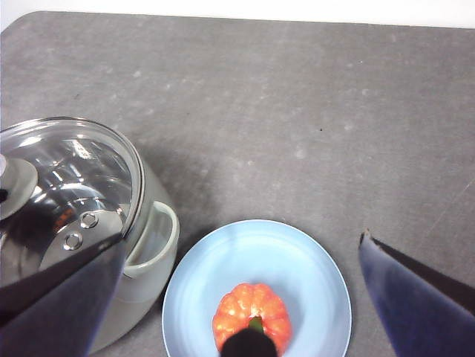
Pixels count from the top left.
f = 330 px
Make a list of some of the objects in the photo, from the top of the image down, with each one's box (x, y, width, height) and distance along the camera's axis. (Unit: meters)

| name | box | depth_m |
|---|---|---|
| white pot with glass lid | [0, 117, 179, 235] | 0.431 |
| light blue plate | [163, 220, 188, 137] | 0.378 |
| orange pumpkin | [212, 283, 80, 73] | 0.325 |

